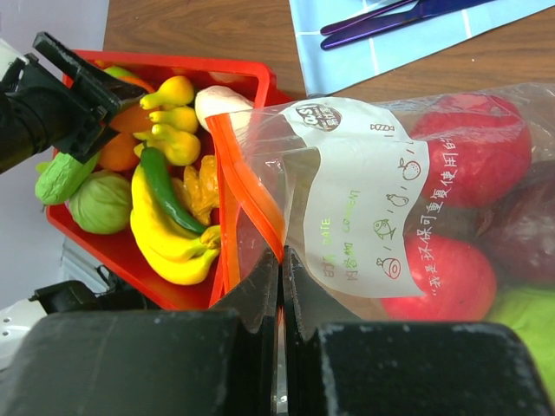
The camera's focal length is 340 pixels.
Q1. The orange-red zipper at column 251, row 186 is how far from the camera?
1: 27.8 centimetres
2: 13.6 centimetres
A1. 2

Q2. Which has more distance from the camera: the spot at pixel column 75, row 250 or the spot at pixel column 271, row 94?
1: the spot at pixel column 271, row 94
2: the spot at pixel column 75, row 250
A2. 2

Q3. depth from camera for the spot at pixel column 334, row 147
1: 9.9 centimetres
2: 5.1 centimetres
3: 18.9 centimetres
4: 2.7 centimetres
A3. 3

Q4. Which one is closer up, the spot at pixel column 33, row 237 or the spot at pixel column 85, row 78?
1: the spot at pixel column 33, row 237
2: the spot at pixel column 85, row 78
A4. 2

Q5. What's the depth to the spot at pixel column 179, row 115?
1: 40.8 centimetres
2: 77.4 centimetres
A5. 1

